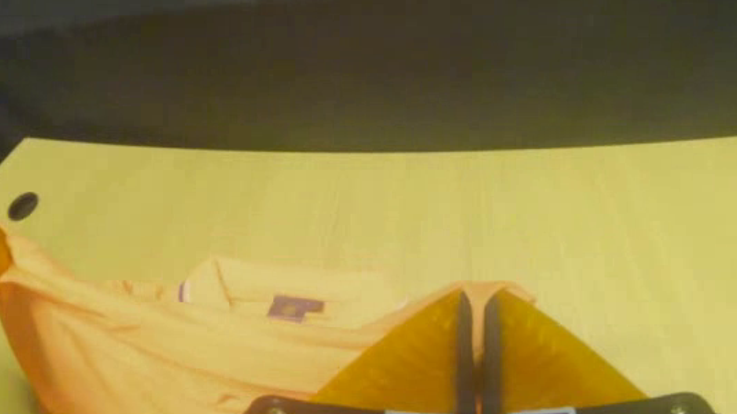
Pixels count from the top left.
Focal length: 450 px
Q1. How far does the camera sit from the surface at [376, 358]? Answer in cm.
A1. 11.6 cm

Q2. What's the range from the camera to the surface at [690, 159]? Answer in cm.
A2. 36.0 cm

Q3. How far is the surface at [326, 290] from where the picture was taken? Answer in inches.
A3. 12.8 in

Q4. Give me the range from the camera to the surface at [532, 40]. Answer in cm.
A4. 34.2 cm

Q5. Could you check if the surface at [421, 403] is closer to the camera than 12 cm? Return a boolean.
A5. true

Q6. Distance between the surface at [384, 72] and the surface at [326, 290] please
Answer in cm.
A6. 22.1 cm

